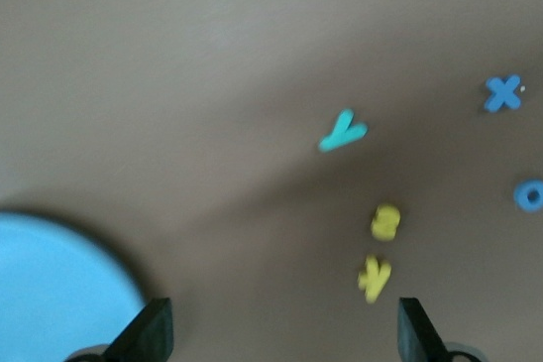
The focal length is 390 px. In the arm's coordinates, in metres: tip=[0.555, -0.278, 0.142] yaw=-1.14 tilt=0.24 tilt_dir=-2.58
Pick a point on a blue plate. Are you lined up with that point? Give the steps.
Blue plate: pixel (63, 298)
Where the gripper would land: (290, 181)
Offset right in the picture ≈ -0.188 m
Offset up in the picture ≈ -0.090 m
Picture right, in the arm's axes = (cos(yaw), sin(yaw)) = (cos(-1.14), sin(-1.14)) = (0.418, -0.909)
Picture up, in the arm's axes = (-sin(yaw), cos(yaw)) = (0.909, 0.418)
Move = offset right × picture right + offset up × picture up = -0.188 × (0.418, -0.909) + (-0.090) × (0.909, 0.418) = (-0.160, 0.133) m
Goal = tip + move = (0.555, -0.278) + (-0.160, 0.133) = (0.395, -0.145) m
Length of the move = √((-0.160)² + 0.133²) = 0.208 m
Lined up (within 0.02 m)? 0.208 ≥ 0.02, so no
